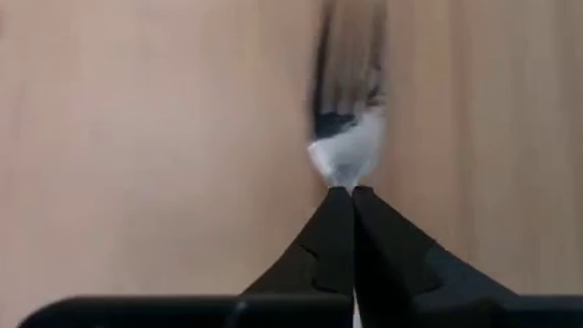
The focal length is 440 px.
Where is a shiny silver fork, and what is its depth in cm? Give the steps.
Position in the image: (348, 93)
Edge pixels: (312, 90), (384, 93)
Apparent span = sqrt((384 - 312)^2 + (93 - 90)^2) = 72 px
Real span: about 2.4 cm
Depth = focal length * real span / apparent span = 440 * 2.4 / 72 = 14.7 cm
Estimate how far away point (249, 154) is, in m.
0.14
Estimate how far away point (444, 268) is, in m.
0.07
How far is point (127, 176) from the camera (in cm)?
13.6
